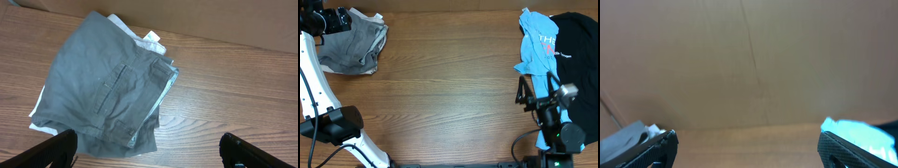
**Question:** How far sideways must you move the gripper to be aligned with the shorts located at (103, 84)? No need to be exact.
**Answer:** Seen from the wrist camera, the shorts located at (103, 84) is offset from the fingertips by 102mm to the left.

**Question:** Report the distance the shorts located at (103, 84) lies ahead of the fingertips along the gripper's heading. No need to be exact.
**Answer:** To be level with the shorts located at (103, 84), the gripper must still advance 229mm.

